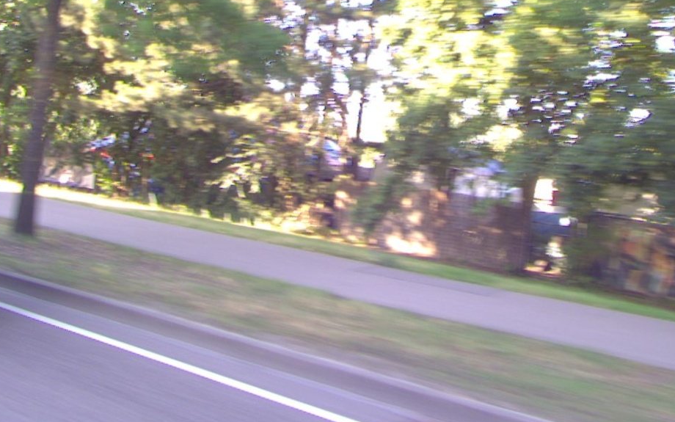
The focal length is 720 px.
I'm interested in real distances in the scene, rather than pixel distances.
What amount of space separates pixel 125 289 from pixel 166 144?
15.9m

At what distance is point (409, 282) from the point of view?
35.6 ft

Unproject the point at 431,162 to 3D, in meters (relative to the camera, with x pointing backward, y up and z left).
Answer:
(-18.14, 1.18, -2.39)

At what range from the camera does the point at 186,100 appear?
2124 centimetres

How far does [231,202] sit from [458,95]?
10.9 metres

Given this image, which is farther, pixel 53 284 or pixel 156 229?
pixel 156 229

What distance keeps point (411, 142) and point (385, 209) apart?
79.7 inches

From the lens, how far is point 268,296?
8699 millimetres

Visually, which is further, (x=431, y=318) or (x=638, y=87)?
(x=638, y=87)

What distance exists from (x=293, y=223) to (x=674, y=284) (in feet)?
37.1

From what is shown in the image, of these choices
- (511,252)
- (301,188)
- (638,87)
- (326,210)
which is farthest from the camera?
(301,188)

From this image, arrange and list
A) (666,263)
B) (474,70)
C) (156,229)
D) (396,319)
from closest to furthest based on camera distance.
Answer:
(396,319) < (156,229) < (474,70) < (666,263)

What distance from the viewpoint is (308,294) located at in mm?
8910

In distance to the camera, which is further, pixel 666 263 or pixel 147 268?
pixel 666 263

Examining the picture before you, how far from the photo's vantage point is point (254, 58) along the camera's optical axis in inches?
375

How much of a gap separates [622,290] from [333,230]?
332 inches

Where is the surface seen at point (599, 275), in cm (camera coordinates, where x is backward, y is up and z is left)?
(-1771, -154, -653)

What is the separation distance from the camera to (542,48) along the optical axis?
12.6m

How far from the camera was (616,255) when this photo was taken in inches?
689

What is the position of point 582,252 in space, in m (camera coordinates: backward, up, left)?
(-17.27, -0.97, -5.95)

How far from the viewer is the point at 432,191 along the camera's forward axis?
20.3 m

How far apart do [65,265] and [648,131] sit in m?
8.09

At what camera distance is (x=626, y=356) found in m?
7.36
